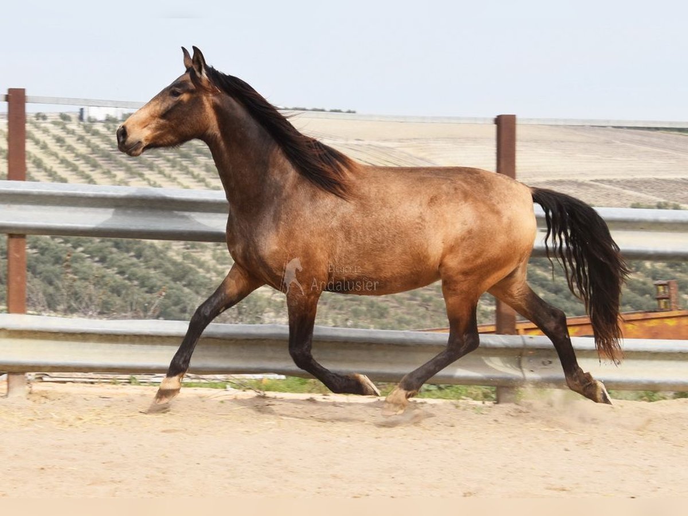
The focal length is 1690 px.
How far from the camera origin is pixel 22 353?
10.3m

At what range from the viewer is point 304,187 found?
33.0ft

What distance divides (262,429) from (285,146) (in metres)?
1.91

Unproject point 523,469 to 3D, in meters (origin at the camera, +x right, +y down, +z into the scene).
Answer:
(0.84, 0.99, 7.93)

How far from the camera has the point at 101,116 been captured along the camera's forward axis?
40.2ft

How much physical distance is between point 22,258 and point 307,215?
1954mm

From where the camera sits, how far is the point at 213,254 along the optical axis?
2016cm

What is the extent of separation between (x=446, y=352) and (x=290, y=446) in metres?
1.93

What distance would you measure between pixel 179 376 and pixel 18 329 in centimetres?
109

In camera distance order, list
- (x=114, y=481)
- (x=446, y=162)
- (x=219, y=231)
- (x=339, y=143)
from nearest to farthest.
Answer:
1. (x=114, y=481)
2. (x=219, y=231)
3. (x=339, y=143)
4. (x=446, y=162)

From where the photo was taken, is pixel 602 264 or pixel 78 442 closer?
pixel 78 442

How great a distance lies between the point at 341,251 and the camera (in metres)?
9.98

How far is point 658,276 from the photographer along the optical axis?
2197cm

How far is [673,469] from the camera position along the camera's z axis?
813cm

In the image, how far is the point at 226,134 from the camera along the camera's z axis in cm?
1020

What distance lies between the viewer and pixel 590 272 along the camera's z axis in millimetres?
10859

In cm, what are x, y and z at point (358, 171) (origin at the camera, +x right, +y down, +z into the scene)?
(9, -53, 1031)

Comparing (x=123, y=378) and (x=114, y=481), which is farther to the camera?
(x=123, y=378)

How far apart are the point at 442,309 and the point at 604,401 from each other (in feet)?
26.3

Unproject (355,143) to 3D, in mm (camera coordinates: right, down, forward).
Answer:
(97, -947, 13930)

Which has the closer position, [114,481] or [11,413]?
[114,481]

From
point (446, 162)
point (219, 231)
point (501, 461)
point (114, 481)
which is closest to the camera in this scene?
point (114, 481)

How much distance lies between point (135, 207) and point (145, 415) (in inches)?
59.8
